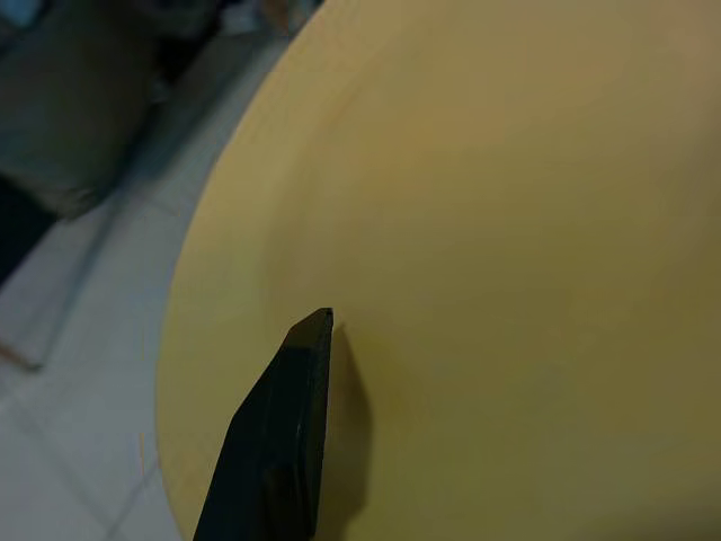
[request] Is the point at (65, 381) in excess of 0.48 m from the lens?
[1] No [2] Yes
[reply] 2
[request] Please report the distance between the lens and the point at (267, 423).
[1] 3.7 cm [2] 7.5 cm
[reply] 2
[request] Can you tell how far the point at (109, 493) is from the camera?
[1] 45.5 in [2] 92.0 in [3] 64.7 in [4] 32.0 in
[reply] 4
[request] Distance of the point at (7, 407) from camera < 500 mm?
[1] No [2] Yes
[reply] 1
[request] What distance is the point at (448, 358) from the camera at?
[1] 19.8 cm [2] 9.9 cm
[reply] 2
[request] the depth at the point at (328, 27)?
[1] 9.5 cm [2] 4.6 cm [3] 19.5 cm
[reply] 3
